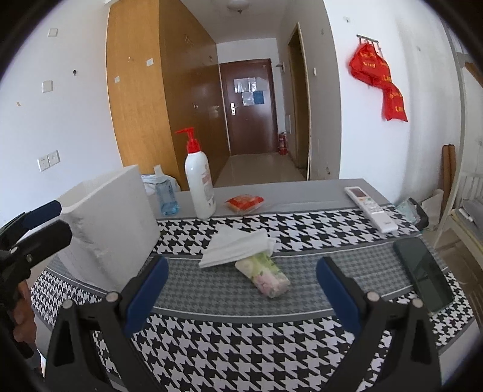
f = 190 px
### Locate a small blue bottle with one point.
(x=165, y=196)

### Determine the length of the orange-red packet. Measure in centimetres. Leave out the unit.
8.4

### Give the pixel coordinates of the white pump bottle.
(x=199, y=187)

